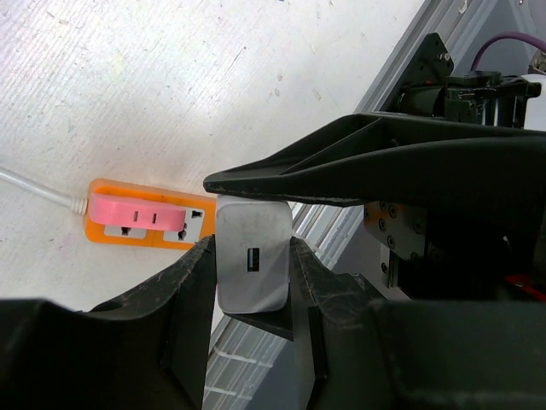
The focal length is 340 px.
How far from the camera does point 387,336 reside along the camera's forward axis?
3.7 cm

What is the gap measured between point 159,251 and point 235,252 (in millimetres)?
220

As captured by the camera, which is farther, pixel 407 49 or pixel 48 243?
pixel 407 49

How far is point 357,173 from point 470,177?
34mm

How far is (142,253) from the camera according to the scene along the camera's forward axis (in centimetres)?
32.9

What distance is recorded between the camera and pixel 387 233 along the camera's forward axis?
0.156 m

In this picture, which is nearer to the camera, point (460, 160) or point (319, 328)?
point (319, 328)

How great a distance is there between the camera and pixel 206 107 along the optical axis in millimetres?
323

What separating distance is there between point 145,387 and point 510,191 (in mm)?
89

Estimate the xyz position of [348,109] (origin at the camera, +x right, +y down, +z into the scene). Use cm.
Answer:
(10.1, -12.1, 41.0)

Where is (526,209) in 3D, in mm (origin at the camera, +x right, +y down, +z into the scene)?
(57, 0, 73)

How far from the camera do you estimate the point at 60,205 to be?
28.3cm

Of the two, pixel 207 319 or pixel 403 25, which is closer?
pixel 207 319

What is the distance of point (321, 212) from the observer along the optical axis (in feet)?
1.433

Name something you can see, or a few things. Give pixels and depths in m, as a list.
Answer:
- grey plug block (252, 231): 0.138 m

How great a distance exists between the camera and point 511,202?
75mm

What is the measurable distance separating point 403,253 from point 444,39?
0.449 meters

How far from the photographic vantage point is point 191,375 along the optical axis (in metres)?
0.097
